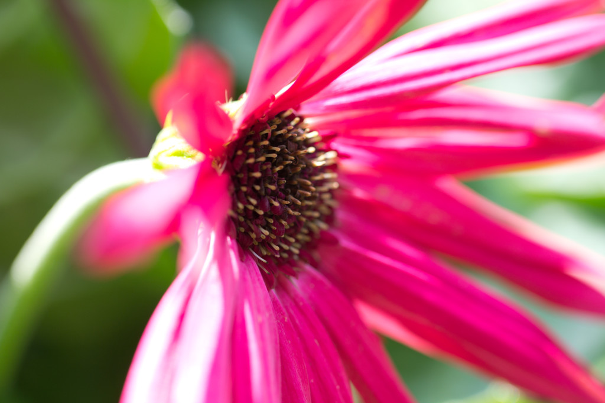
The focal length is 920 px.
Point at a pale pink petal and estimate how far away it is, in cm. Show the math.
Location: (136, 221)
Edge pixels: (83, 263), (201, 165)
Size in pixels = sqrt((201 - 83)^2 + (263 - 165)^2) = 153 px
True size: about 1.5 cm
Distance = focal length * true size / size in pixels = 920 * 1.5 / 153 = 9.0 cm
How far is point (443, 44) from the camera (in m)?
0.12
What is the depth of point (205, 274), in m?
0.11
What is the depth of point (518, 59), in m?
0.12
